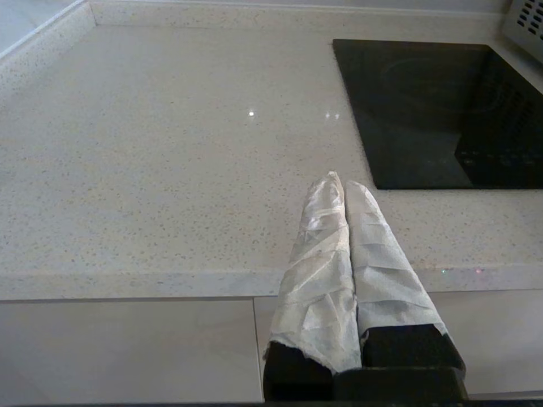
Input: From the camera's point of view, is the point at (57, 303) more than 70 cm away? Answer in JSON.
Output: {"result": false}
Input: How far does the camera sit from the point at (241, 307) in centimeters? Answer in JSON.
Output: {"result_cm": 32.9}
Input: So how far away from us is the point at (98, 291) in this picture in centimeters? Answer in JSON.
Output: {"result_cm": 32.0}
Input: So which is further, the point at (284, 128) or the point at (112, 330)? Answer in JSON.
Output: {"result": "point at (284, 128)"}
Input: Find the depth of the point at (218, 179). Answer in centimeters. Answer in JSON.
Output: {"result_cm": 39.7}
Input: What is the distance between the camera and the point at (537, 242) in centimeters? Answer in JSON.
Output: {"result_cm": 32.4}
